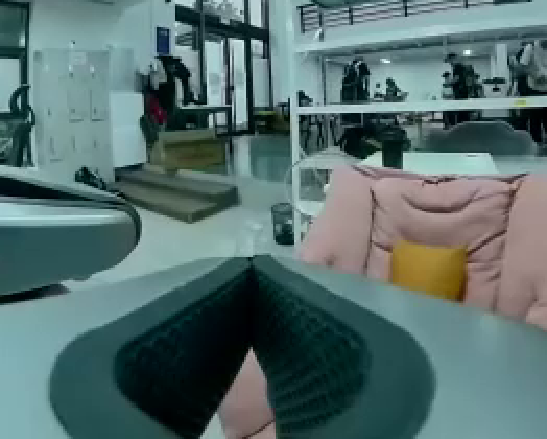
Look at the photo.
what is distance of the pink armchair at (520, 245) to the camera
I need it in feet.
roughly 2.3 ft
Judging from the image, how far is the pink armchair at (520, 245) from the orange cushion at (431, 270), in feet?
roughly 0.7 ft
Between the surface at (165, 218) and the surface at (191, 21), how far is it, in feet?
roughly 13.9 ft
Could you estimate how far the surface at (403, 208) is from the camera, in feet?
roughly 2.9 ft
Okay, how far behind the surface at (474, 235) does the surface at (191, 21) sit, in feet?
roughly 14.3 ft
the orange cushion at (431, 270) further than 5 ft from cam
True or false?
false
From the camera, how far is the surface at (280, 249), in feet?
roughly 8.4 ft
